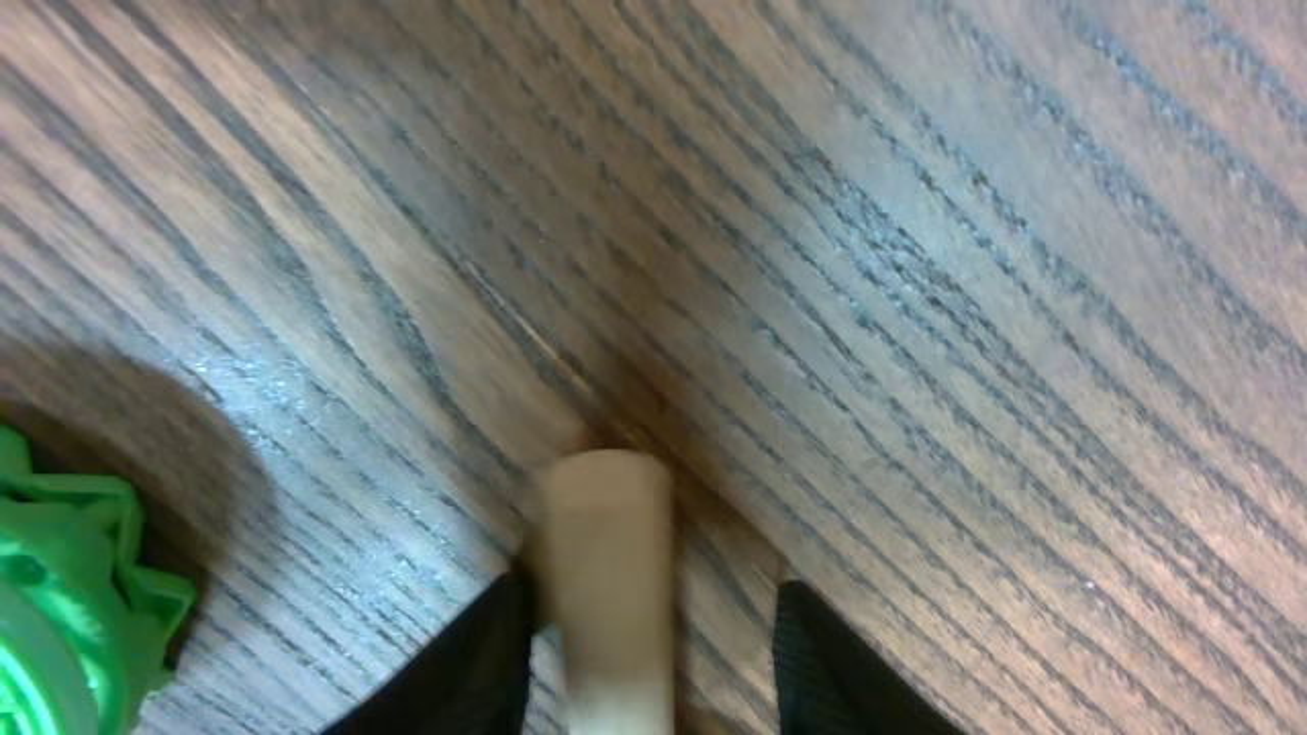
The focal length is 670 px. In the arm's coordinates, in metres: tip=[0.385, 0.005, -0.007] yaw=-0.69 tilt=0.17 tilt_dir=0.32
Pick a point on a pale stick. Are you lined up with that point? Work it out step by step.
Pale stick: at (607, 552)
Where the gripper would land: (649, 604)
Gap right in the picture ≈ -0.006 m
Gap up in the picture ≈ 0.011 m
Picture right, in the arm's axes = (cos(yaw), sin(yaw)) = (cos(-0.69), sin(-0.69)) = (0.771, -0.637)
Picture up, in the arm's axes = (-sin(yaw), cos(yaw)) = (0.637, 0.771)
Move = gap right × picture right + gap up × picture up = -0.006 × (0.771, -0.637) + 0.011 × (0.637, 0.771) = (0.002, 0.012) m
Goal = tip + move = (0.385, 0.005) + (0.002, 0.012) = (0.387, 0.017) m
Length of the move = √(0.002² + 0.012²) = 0.012 m
Lined up (within 0.02 m)? 0.012 < 0.02, so yes
